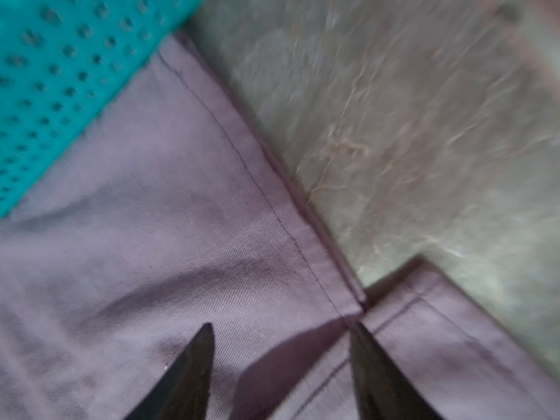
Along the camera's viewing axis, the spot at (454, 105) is 10.9 centimeters out.
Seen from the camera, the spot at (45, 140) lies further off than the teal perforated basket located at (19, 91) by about 3.4 centimeters.
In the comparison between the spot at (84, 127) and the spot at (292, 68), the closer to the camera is the spot at (292, 68).
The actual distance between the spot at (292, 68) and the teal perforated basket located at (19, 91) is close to 11.8 centimeters.
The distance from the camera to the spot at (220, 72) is 12.9 centimeters.
